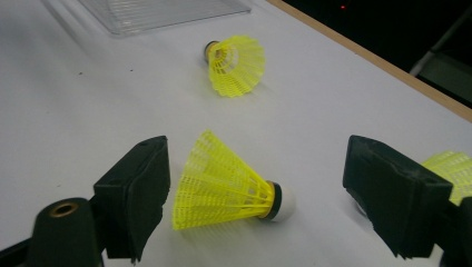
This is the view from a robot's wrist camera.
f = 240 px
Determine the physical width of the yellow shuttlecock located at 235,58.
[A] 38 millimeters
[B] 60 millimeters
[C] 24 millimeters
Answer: B
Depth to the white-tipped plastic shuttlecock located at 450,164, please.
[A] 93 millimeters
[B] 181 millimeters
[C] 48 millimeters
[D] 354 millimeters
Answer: B
